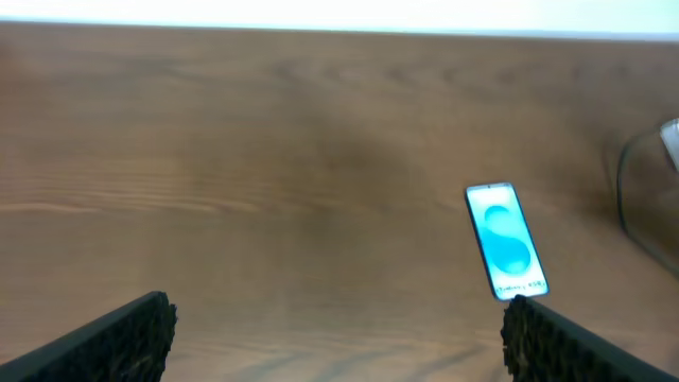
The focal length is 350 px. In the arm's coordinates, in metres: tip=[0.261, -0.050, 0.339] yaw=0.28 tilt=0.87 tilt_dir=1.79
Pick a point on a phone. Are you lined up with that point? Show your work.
Phone: at (515, 272)
Where the gripper would land, going straight down: (318, 333)
Error right in the picture ≈ 0.261 m
Error up in the picture ≈ 0.078 m
Picture right, in the arm's axes = (cos(yaw), sin(yaw)) = (cos(0.28), sin(0.28)) = (0.961, 0.276)
Picture up, in the arm's axes = (-sin(yaw), cos(yaw)) = (-0.276, 0.961)
Move = error right × picture right + error up × picture up = 0.261 × (0.961, 0.276) + 0.078 × (-0.276, 0.961) = (0.229, 0.147) m
Target = tip + move = (0.261, -0.050) + (0.229, 0.147) = (0.490, 0.097) m
Distance to move = √(0.229² + 0.147²) = 0.272 m
Lined up (within 0.02 m)? 0.272 ≥ 0.02, so no
